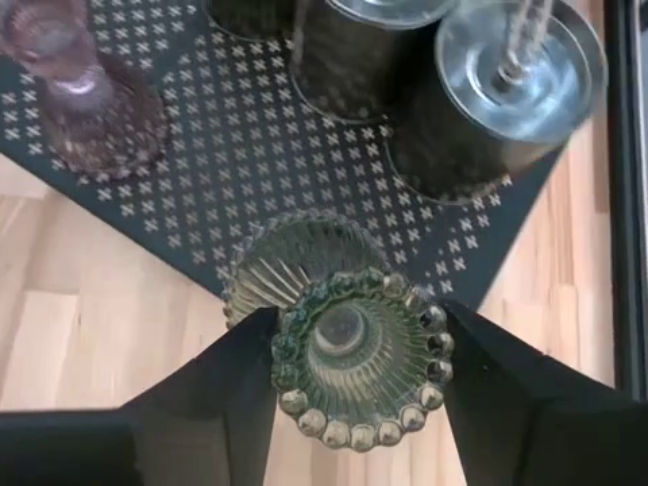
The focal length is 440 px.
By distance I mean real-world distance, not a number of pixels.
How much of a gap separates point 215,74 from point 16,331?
0.267 m

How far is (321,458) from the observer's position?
357 mm

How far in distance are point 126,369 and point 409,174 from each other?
273 millimetres

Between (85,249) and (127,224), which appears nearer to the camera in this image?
(127,224)

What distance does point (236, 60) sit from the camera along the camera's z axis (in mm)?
273

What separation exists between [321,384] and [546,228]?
1.299ft

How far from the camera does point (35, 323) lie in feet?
1.153

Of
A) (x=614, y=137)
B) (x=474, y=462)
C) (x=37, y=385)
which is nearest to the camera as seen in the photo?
(x=474, y=462)

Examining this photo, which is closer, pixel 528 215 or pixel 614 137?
pixel 528 215

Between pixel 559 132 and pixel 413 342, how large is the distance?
0.139 m

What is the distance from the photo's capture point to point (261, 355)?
0.079 metres

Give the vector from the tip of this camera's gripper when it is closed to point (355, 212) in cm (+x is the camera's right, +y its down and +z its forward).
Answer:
(1.1, -3.7, 15.2)

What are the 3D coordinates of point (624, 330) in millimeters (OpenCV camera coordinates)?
(273, 79, 401)

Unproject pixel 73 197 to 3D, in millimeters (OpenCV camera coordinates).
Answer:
(-141, -26, 243)

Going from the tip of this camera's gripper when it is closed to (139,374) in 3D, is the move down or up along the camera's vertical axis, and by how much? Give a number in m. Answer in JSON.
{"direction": "down", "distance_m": 0.089}

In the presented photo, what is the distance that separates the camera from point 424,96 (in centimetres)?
20.4

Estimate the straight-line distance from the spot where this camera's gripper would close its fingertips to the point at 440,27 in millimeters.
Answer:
144

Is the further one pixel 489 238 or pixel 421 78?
pixel 489 238

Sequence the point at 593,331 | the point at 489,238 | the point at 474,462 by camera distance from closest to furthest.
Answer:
the point at 474,462 → the point at 489,238 → the point at 593,331

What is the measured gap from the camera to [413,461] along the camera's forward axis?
36.6 cm

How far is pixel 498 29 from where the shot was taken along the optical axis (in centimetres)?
19.8

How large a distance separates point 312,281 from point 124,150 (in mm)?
170

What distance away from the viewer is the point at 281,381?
9.0cm

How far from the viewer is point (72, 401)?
1.125 ft

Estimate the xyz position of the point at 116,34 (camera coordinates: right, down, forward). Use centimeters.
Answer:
(-12.8, -12.9, 26.7)

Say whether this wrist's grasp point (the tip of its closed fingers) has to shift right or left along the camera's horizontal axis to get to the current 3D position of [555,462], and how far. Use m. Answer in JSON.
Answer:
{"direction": "right", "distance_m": 0.024}

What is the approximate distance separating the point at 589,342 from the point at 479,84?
0.321 meters
